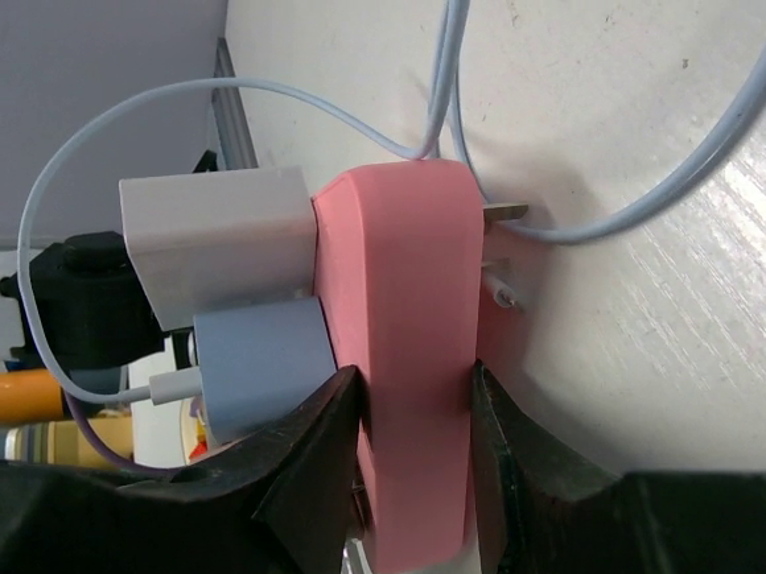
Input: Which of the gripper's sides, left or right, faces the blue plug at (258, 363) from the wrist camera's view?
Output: left
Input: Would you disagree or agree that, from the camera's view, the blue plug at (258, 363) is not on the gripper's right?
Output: agree
